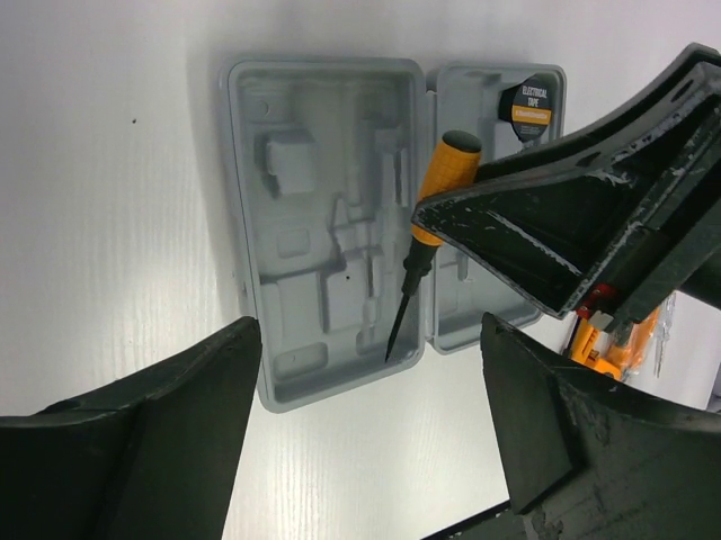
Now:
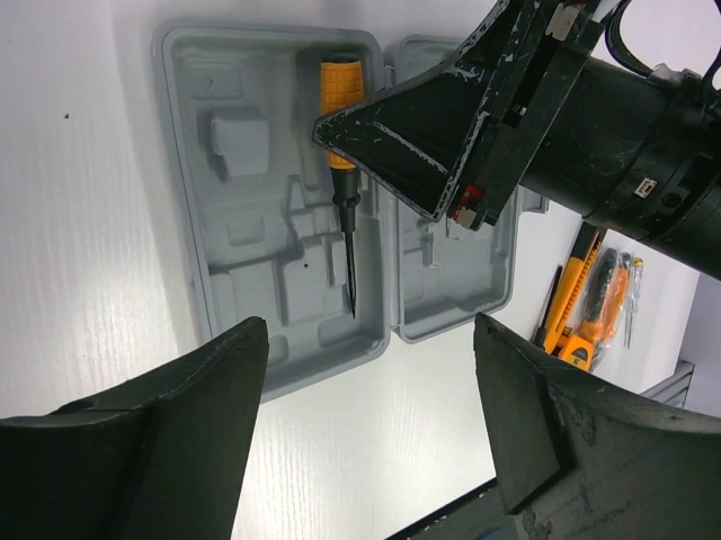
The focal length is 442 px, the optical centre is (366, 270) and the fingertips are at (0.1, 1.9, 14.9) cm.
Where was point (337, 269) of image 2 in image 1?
[376, 281]
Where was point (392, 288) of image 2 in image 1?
[428, 300]
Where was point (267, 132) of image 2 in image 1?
[316, 153]
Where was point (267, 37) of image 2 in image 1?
[321, 69]
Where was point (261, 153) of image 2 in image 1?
[311, 173]
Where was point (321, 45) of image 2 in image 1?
[368, 74]
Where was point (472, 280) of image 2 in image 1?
[505, 295]
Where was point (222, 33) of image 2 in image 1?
[281, 65]
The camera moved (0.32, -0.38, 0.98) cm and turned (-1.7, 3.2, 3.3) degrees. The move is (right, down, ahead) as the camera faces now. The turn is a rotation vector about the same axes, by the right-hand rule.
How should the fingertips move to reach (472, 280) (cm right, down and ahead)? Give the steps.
Same point in image 1: (505, 295)
Lens distortion: small
With the camera's turn undone = (505, 295) rotated by (1.7, -3.2, -3.3) degrees = (479, 274)
Shift in x = 479 - 472 = 7 px, too small to triangulate
Depth by eye ~ 35.7 cm
Right of the camera = (x - centre x) * depth / focal length = (472 - 366) * 35.7 / 442 = 8.6 cm
Down from the camera = (y - centre y) * depth / focal length = (280 - 270) * 35.7 / 442 = 0.8 cm
From the fingertips = (right, down, depth) - fingertips = (8.6, 0.8, 35.7) - (0.1, 1.9, 14.9) = (8.5, -1.1, 20.8) cm
Between the fingers? no
